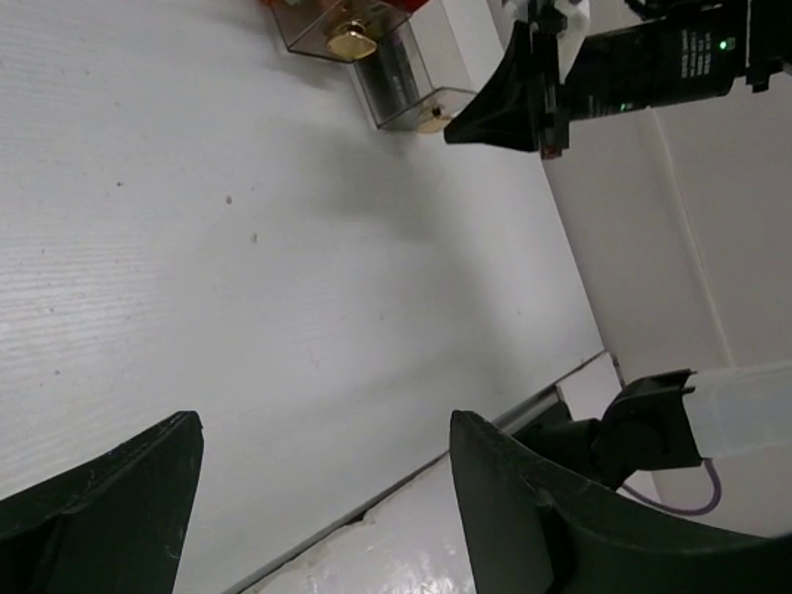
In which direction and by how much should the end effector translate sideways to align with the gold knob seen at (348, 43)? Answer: 10 mm right
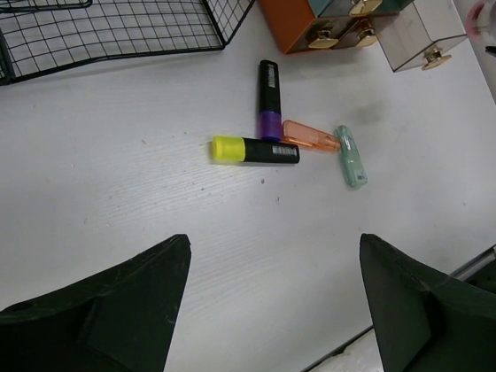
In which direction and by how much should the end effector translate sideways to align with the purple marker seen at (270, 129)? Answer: 11 mm left
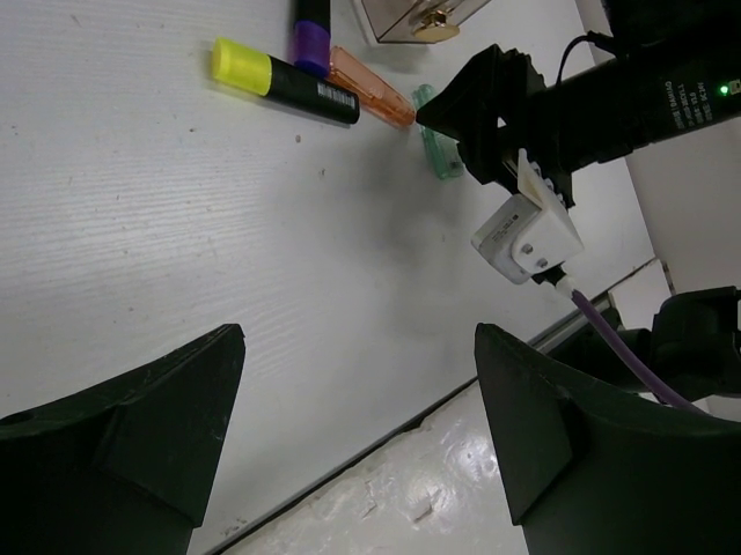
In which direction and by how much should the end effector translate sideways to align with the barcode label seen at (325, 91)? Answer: 26 mm left
